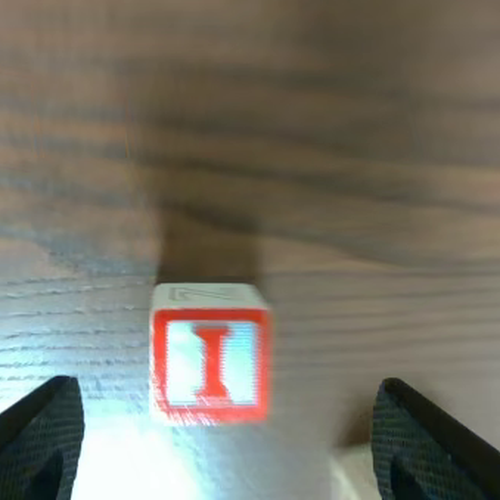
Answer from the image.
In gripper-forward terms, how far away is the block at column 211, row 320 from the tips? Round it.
Something like 0.03 meters.
